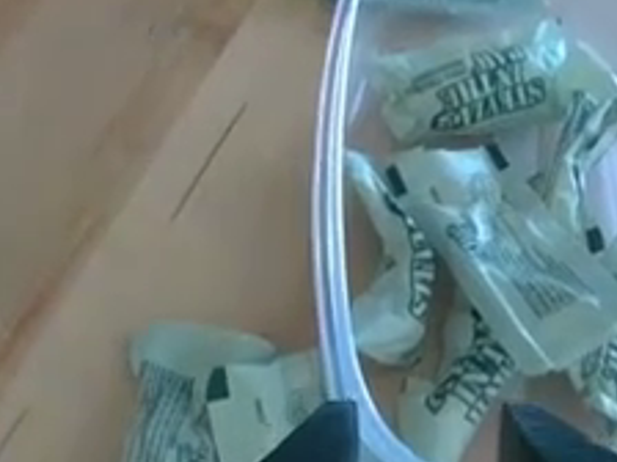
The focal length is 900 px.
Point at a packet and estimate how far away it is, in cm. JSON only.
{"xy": [555, 306], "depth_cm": 19.0}
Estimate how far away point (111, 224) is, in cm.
20.2
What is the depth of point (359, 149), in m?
0.221
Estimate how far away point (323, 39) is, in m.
0.234
